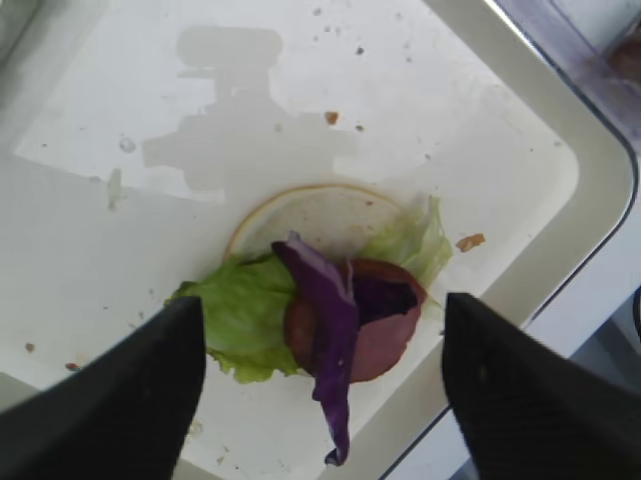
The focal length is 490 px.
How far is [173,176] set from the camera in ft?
0.652

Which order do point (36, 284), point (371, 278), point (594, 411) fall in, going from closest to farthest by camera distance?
point (594, 411), point (371, 278), point (36, 284)

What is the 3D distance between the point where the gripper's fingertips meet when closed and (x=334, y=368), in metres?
0.061

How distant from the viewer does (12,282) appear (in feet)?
0.666

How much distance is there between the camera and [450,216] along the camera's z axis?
22.4cm

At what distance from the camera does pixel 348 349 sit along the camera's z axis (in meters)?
0.174

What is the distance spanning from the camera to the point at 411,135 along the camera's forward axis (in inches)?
8.23

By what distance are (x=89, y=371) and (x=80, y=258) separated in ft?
0.444

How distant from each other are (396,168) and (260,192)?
59 mm

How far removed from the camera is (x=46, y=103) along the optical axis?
0.600 feet

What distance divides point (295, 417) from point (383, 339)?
0.079m

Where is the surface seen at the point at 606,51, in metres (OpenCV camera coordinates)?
(0.119, -0.069, 0.206)

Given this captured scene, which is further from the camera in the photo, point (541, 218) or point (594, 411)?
point (541, 218)

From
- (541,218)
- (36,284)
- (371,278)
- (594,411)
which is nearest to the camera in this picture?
(594,411)

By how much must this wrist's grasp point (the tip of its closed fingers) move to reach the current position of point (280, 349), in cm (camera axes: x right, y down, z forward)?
(-1.8, 2.7, 8.3)

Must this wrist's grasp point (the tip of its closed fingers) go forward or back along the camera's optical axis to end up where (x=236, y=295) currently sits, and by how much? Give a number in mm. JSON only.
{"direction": "forward", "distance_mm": 65}

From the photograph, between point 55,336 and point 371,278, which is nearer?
point 371,278

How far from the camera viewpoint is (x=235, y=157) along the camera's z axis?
0.656 ft

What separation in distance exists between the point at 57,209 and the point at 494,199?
0.610 feet

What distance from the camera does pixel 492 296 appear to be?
0.778 feet

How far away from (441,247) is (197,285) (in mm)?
103

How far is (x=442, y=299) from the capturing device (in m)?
0.238

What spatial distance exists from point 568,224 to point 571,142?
0.122ft

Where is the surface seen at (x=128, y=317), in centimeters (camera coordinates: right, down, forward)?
(-8.4, 4.4, 21.6)

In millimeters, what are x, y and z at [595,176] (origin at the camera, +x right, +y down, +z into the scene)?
(123, -18, 222)

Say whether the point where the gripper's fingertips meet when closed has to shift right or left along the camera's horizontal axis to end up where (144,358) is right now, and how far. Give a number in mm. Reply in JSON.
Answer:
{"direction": "left", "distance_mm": 32}

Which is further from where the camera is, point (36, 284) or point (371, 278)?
point (36, 284)
